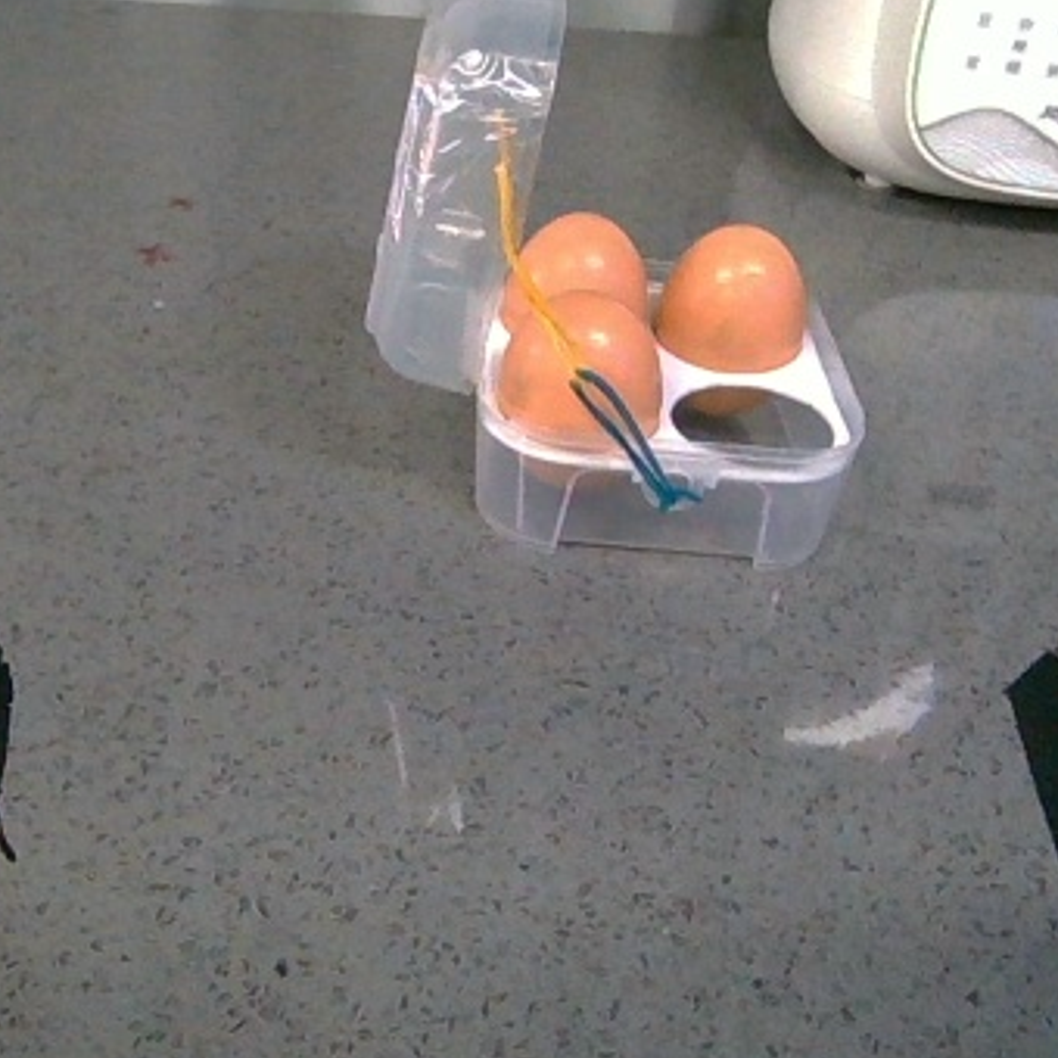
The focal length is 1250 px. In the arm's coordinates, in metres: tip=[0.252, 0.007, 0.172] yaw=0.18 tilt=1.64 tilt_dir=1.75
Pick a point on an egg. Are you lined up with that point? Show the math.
Egg: at (580, 253)
Spot straight below the gripper: below the image
Offset right in the image ≈ 0.041 m
Offset up in the image ≈ 0.243 m
Image right, in the arm's axes = (cos(yaw), sin(yaw)) = (cos(0.18), sin(0.18)) = (0.984, 0.179)
Image up, in the arm's axes = (-sin(yaw), cos(yaw)) = (-0.179, 0.984)
Move = offset right × image right + offset up × image up = 0.041 × (0.984, 0.179) + 0.243 × (-0.179, 0.984) = (-0.003, 0.246) m
Goal = tip + move = (0.252, 0.007) + (-0.003, 0.246) = (0.249, 0.253) m
Distance to move = √((-0.003)² + 0.246²) = 0.246 m
Lined up (within 0.02 m)? 0.246 ≥ 0.02, so no
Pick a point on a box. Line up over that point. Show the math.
Box: at (767, 471)
Spot straight below the gripper: below the image
Offset right in the image ≈ 0.082 m
Offset up in the image ≈ 0.182 m
Image right, in the arm's axes = (cos(yaw), sin(yaw)) = (cos(0.18), sin(0.18)) = (0.984, 0.179)
Image up, in the arm's axes = (-sin(yaw), cos(yaw)) = (-0.179, 0.984)
Move = offset right × image right + offset up × image up = 0.082 × (0.984, 0.179) + 0.182 × (-0.179, 0.984) = (0.048, 0.194) m
Goal = tip + move = (0.252, 0.007) + (0.048, 0.194) = (0.300, 0.201) m
Distance to move = √(0.048² + 0.194²) = 0.200 m
Lined up before moving (within 0.02 m)? 0.200 ≥ 0.02, so no
